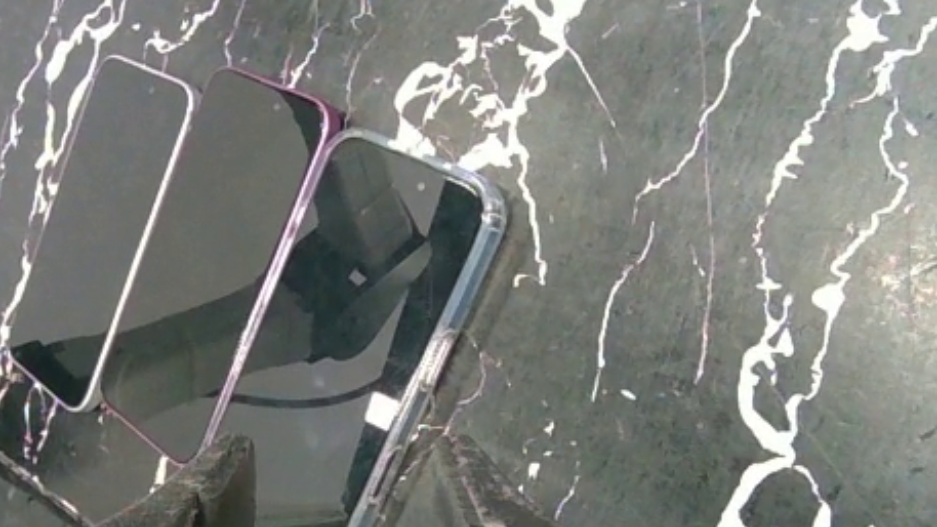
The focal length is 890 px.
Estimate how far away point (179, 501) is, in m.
0.108
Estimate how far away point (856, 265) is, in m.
0.222
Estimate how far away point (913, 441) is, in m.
0.211
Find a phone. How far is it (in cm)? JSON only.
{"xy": [132, 124], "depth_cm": 37.4}
